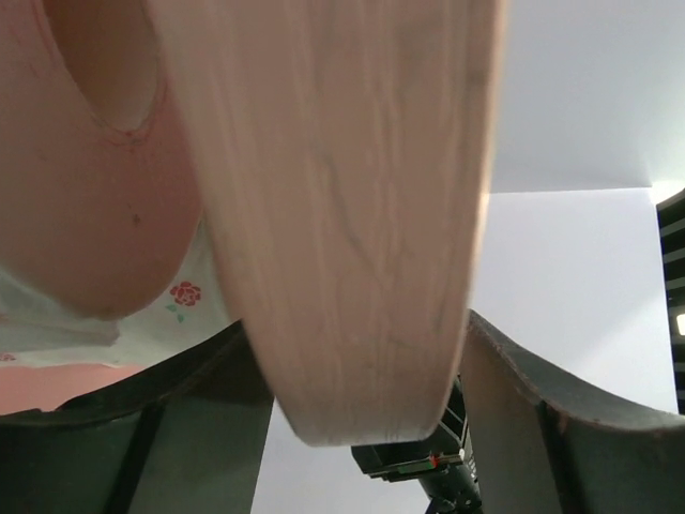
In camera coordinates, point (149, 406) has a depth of 7.3 centimetres.
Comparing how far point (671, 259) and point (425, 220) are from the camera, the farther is point (671, 259).
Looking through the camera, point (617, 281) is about 83.6 centimetres away.
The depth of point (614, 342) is 81.2 centimetres.
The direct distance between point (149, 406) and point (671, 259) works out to 322.0 centimetres.
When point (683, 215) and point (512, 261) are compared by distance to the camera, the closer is point (512, 261).
